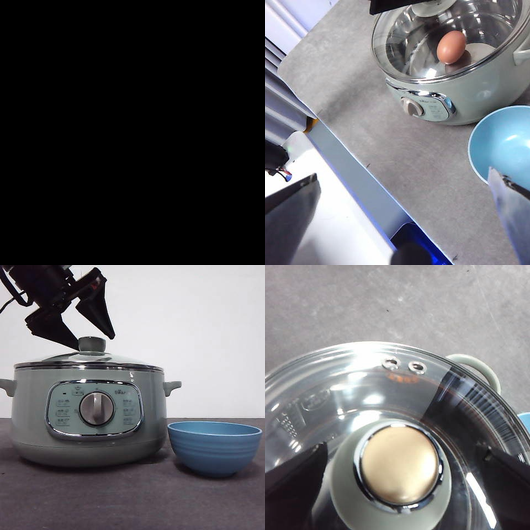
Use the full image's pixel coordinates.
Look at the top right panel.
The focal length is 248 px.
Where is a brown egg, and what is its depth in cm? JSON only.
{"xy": [451, 47], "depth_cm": 39.6}
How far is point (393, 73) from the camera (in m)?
0.359
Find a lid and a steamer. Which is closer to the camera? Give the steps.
Lid: pixel (409, 38), depth ≈ 45.2 cm
Steamer: pixel (474, 94), depth ≈ 32.8 cm
Comparison: 32.8 < 45.2
Closer to the camera: steamer
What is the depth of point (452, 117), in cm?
36.7
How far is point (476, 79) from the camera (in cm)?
30.9
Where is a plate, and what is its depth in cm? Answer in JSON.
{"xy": [522, 146], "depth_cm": 35.2}
